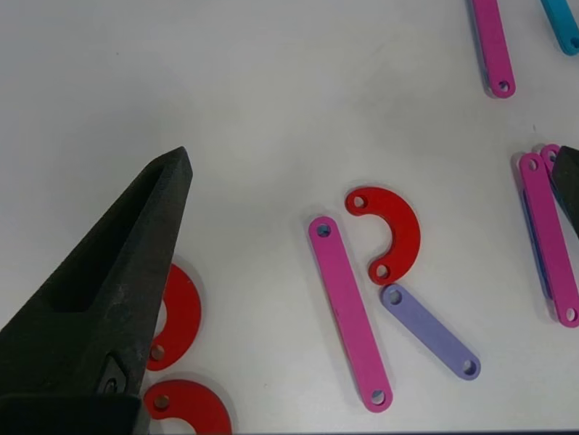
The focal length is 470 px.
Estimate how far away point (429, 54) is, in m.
0.37
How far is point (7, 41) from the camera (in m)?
0.31
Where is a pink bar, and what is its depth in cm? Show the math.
Pixel: (368, 369)
Edges: (318, 217), (381, 411)
Size in the image = sqrt((381 - 318)**2 + (411 - 217)**2) = 204 px
Physical size ~ 13.2 cm
Depth = focal length * physical size / size in the image = 470 * 13.2 / 204 = 30.4 cm
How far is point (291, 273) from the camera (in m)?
0.32
